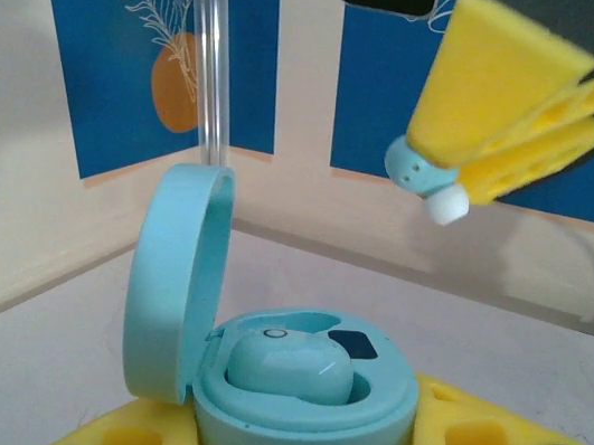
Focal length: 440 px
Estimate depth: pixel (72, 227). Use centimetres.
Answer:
62.1
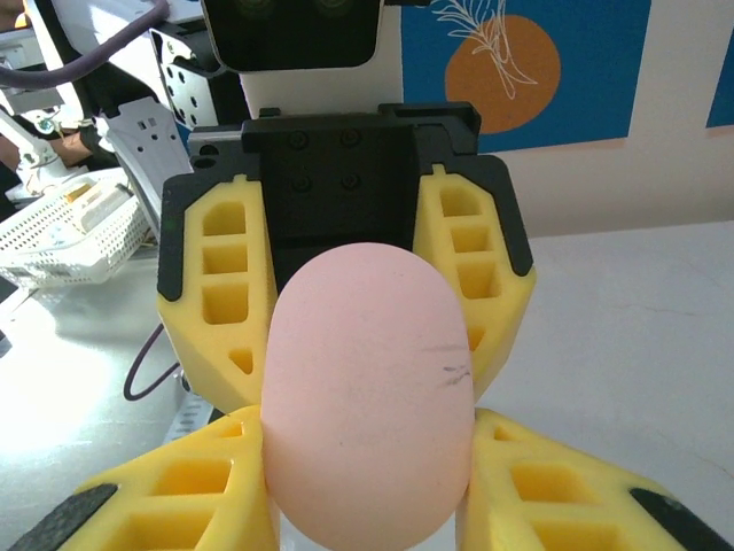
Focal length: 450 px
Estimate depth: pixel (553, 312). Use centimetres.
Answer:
57.7
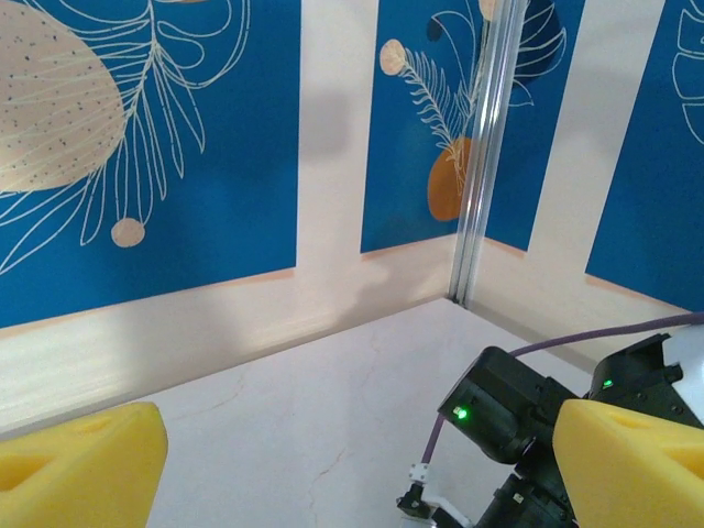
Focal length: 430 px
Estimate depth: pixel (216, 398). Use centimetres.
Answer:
56.3
